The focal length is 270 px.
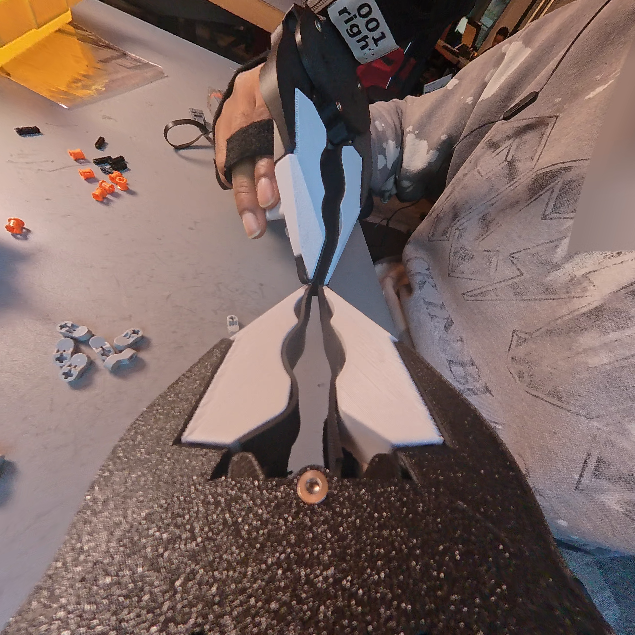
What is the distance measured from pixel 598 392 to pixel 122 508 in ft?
0.732

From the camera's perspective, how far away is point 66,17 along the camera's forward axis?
32.4cm

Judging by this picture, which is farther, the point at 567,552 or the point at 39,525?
the point at 567,552

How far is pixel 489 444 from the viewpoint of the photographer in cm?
6.4

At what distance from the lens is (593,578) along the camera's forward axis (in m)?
0.182

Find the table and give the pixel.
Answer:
(154, 261)

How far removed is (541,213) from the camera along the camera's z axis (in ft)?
0.623

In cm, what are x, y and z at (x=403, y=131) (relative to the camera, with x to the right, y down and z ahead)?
(10.9, -23.4, 33.5)

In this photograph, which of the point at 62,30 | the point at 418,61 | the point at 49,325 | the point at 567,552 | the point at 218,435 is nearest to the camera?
the point at 218,435

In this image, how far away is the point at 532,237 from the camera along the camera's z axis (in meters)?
0.192

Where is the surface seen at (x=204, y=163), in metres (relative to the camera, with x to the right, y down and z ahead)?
(-0.123, -0.168, 0.291)

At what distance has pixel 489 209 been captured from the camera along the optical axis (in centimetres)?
22.2

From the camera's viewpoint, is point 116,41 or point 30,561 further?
point 116,41

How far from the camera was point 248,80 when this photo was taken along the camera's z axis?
0.167 metres

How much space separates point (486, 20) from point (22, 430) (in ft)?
21.176

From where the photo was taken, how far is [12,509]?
0.113 metres

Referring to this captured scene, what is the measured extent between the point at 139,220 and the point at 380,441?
9.78 inches

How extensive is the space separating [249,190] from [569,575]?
195mm
